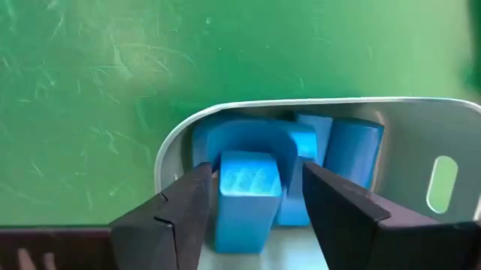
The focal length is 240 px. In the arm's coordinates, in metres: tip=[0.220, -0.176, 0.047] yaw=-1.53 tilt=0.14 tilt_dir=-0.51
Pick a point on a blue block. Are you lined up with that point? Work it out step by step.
Blue block: pixel (244, 198)
Spot straight below the gripper: (256, 164)
Gap right in the image ≈ -0.007 m
Gap up in the image ≈ -0.013 m
Image right, in the arm's axes = (cos(yaw), sin(yaw)) = (cos(-1.53), sin(-1.53)) = (0.041, -0.999)
Image up, in the arm's axes = (-sin(yaw), cos(yaw)) = (0.999, 0.041)
Move = gap right * image right + gap up * image up = -0.007 * (0.041, -0.999) + (-0.013) * (0.999, 0.041) = (-0.013, 0.006) m
Target = tip + move = (0.220, -0.176) + (-0.013, 0.006) = (0.207, -0.170) m
Distance to move = sqrt((-0.013)^2 + 0.006^2) = 0.014 m
Lined up (within 0.02 m)? 0.014 < 0.02, so yes
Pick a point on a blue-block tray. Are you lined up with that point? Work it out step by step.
Blue-block tray: pixel (421, 121)
Spot straight below the gripper: (256, 164)
Gap right in the image ≈ 0.099 m
Gap up in the image ≈ 0.017 m
Image right, in the arm's axes = (cos(yaw), sin(yaw)) = (cos(-1.53), sin(-1.53)) = (0.041, -0.999)
Image up, in the arm's axes = (-sin(yaw), cos(yaw)) = (0.999, 0.041)
Move = gap right * image right + gap up * image up = 0.099 * (0.041, -0.999) + 0.017 * (0.999, 0.041) = (0.021, -0.098) m
Target = tip + move = (0.220, -0.176) + (0.021, -0.098) = (0.241, -0.274) m
Distance to move = sqrt(0.021^2 + (-0.098)^2) = 0.100 m
Lined up (within 0.02 m)? 0.100 >= 0.02, so no
